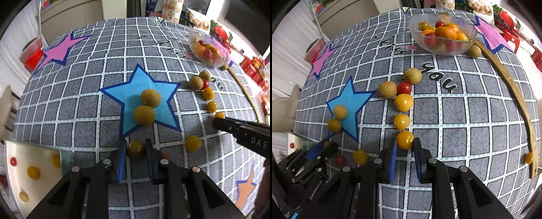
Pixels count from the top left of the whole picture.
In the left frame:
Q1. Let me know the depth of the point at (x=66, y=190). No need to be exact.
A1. 4 centimeters

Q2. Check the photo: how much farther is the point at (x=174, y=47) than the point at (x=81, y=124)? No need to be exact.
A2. 8 centimeters

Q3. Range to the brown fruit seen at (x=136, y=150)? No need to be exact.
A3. 11 centimeters

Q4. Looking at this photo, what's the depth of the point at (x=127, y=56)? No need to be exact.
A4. 19 centimeters

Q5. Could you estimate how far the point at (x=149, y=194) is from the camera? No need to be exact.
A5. 10 centimeters

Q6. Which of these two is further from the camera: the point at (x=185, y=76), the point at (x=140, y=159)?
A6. the point at (x=185, y=76)

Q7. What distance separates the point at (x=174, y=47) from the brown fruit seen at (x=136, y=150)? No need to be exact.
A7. 25 centimeters

